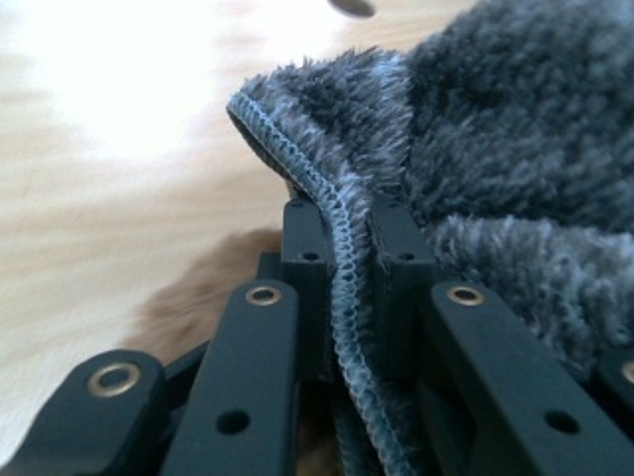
**What depth would a depth sensor at the camera report for pixel x=331, y=290? Report lengths in m.**
0.092 m.

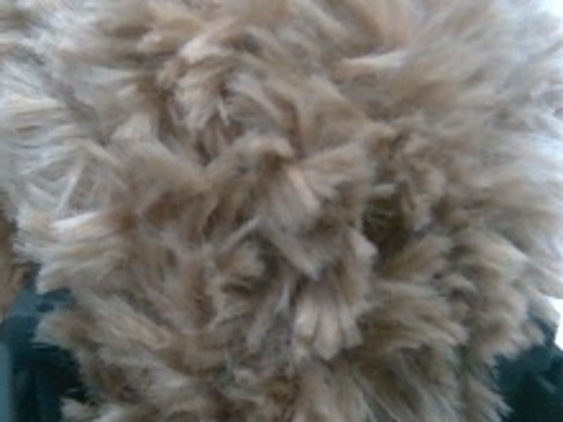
**What depth would a depth sensor at the camera report for pixel x=55, y=367? Report lengths in m.**
0.074 m.

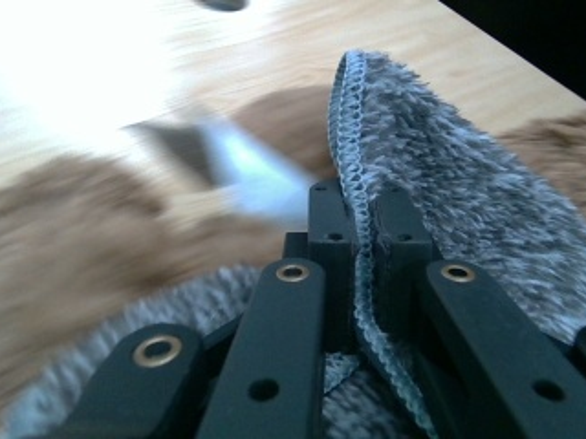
**What depth would a depth sensor at the camera report for pixel x=251, y=19? Report lengths in m.**
0.363 m.

